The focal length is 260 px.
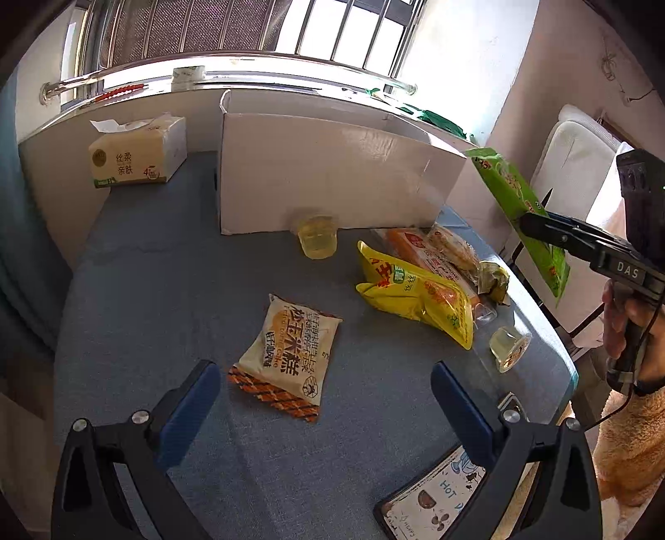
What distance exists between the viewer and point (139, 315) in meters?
0.155

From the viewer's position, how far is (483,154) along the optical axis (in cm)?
15.9

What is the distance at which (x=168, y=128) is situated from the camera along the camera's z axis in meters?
0.234

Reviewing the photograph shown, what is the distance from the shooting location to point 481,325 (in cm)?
23.3

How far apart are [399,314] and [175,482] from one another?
21.0 centimetres

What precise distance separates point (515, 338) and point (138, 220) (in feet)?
1.325

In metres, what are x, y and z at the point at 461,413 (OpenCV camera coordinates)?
(0.048, 0.046, 0.075)

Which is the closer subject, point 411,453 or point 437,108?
point 411,453

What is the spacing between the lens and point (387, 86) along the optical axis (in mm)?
844

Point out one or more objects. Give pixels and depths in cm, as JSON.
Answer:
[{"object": "rice-cake snack", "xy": [287, 353], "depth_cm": 15.1}, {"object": "table", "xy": [166, 290], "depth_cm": 17.5}]

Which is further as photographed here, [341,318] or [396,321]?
[396,321]

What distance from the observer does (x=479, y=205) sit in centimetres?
79.4

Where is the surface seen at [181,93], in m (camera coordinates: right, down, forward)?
(-0.237, -0.316, 0.273)

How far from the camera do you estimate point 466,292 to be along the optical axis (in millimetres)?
245

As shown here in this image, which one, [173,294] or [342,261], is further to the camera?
[342,261]

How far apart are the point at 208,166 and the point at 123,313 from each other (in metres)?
0.271

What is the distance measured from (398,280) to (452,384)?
4.68 inches

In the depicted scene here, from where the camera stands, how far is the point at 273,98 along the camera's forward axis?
0.295m
